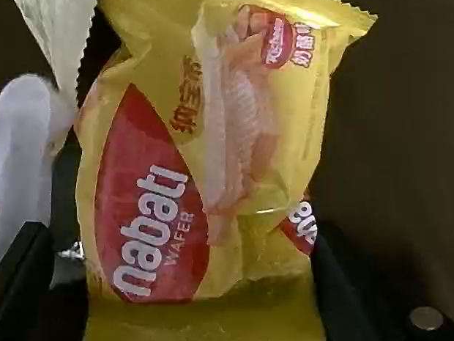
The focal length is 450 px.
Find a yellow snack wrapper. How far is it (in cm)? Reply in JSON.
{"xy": [201, 125], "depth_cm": 10.5}
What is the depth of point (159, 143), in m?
0.104
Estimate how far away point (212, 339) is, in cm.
9.4
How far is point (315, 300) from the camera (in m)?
0.097
